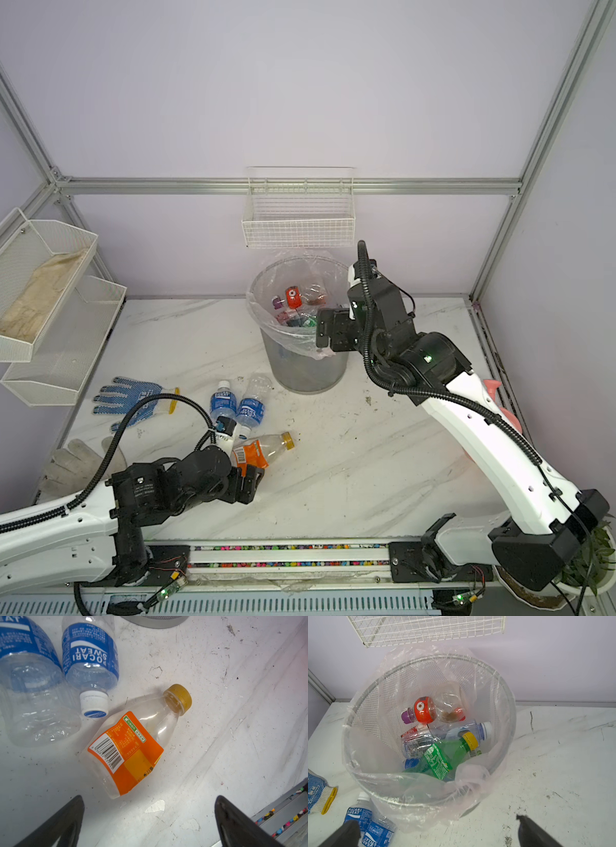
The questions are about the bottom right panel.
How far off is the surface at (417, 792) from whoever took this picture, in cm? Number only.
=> 18.2
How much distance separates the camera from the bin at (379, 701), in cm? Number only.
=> 30.3
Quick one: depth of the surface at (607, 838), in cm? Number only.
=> 40.1
